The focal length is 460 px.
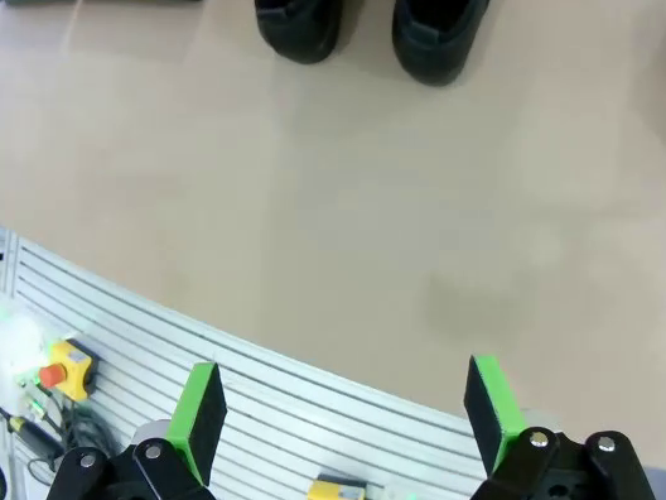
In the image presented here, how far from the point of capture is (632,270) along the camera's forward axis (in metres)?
0.37

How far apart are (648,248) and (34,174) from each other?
74.9cm

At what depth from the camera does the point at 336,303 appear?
0.44 metres

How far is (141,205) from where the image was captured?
495 mm

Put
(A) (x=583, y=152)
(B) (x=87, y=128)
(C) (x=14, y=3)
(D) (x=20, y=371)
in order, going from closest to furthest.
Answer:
(A) (x=583, y=152) < (B) (x=87, y=128) < (C) (x=14, y=3) < (D) (x=20, y=371)

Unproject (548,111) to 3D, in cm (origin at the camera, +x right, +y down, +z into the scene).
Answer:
(19.8, -12.7, 37.7)

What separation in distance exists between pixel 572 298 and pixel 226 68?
41.9 cm

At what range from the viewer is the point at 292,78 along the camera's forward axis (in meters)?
0.44

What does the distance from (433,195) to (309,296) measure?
0.507 ft

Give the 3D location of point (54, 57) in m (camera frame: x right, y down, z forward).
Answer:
(-0.395, -0.269, 0.524)

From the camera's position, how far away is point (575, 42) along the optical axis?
0.36m

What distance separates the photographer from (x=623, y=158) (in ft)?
1.19

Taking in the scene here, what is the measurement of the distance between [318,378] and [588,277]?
37.0cm

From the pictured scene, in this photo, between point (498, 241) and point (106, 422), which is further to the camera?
point (106, 422)

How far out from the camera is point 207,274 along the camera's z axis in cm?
47.8

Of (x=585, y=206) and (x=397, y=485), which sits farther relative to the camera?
(x=397, y=485)

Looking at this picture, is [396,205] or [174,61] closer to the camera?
[396,205]

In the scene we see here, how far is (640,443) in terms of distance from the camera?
372mm

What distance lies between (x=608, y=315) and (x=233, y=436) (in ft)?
1.76

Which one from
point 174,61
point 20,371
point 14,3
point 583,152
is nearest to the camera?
point 583,152

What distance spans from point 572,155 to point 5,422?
3.777ft

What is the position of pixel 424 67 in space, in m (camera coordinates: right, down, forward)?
(0.076, -0.150, 0.353)

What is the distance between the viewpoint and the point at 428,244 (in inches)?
16.42
